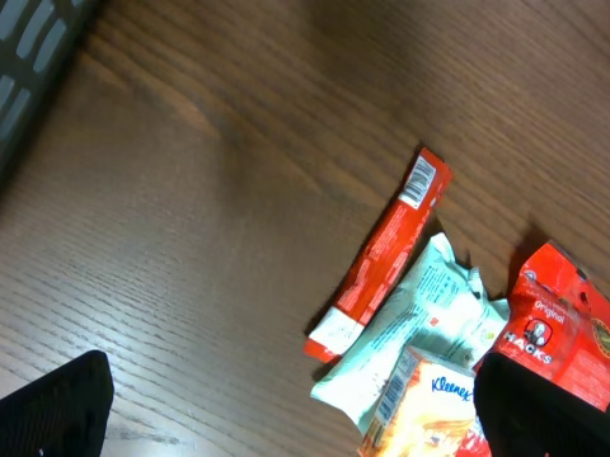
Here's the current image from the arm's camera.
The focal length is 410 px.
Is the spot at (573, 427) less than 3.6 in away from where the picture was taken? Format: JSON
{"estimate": true}
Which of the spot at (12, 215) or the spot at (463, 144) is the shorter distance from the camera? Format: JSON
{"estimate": "spot at (12, 215)"}
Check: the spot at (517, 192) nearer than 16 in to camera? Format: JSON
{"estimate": true}
